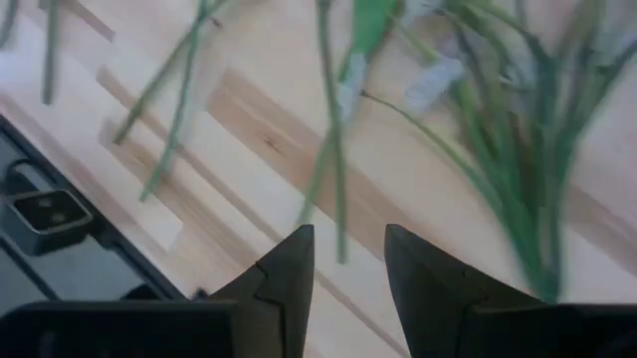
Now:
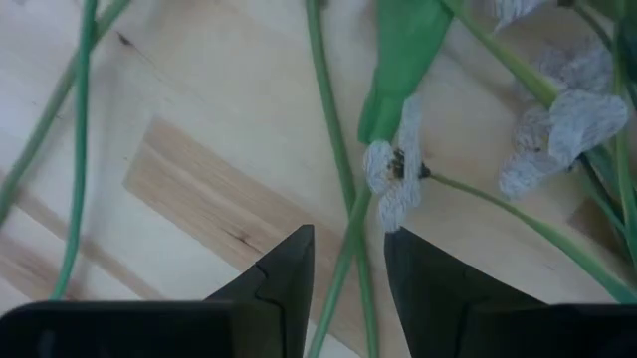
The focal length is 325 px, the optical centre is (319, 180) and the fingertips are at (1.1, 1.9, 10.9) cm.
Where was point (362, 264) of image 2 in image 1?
[337, 165]
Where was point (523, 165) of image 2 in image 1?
[419, 86]
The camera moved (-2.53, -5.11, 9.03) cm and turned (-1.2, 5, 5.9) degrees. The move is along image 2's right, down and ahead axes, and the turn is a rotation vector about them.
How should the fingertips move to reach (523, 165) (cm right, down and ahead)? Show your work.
Same point in image 1: (419, 86)
Lens distortion: small
Without the rotation = (419, 86) rotated by (1.2, -5, -5.9) degrees = (379, 72)
Disparity in x = 379 - 523 = -144 px
Pixels from centre = 379 - 319 = 60 px
Depth = (focal length * move right - pixels from centre * move ahead) / disparity = (325 * (-2.53) - 60 * 9.03) / (-144) = (-822.25 - 541.8) / (-144) = -1364.05 / (-144) = 9.5 cm
Right of the camera = (x - centre x) * depth / focal length = (523 - 319) * 9.5 / 325 = 6.0 cm
Down from the camera = (y - centre y) * depth / focal length = (165 - 180) * 9.5 / 325 = -0.4 cm
From the fingertips = (right, down, depth) - fingertips = (6.0, -0.4, 9.5) - (1.1, 1.9, 10.9) = (4.9, -2.3, -1.4) cm
Would closing now pinch that exact spot? no
